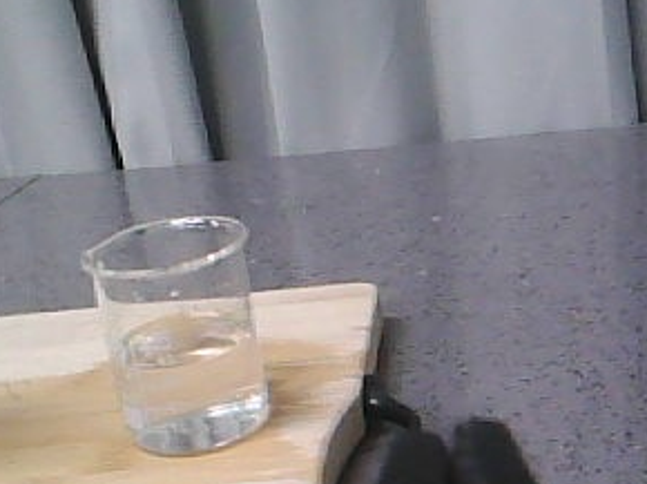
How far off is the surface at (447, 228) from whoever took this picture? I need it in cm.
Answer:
Around 56.6 centimetres.
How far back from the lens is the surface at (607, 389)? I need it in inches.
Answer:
Around 14.6 inches.
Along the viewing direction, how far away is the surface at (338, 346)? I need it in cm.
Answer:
Around 39.6 centimetres.
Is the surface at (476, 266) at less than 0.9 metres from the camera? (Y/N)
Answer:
Y.
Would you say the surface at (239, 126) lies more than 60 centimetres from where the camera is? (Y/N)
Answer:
Y.
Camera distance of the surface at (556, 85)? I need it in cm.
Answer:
Around 72.4 centimetres.
